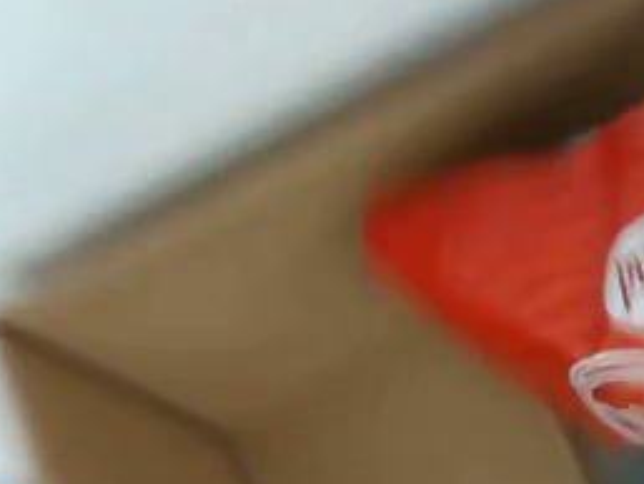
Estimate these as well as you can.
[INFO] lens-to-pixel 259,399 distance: 448 mm
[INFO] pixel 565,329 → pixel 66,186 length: 118 mm
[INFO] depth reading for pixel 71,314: 359 mm
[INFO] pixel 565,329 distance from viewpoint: 312 mm
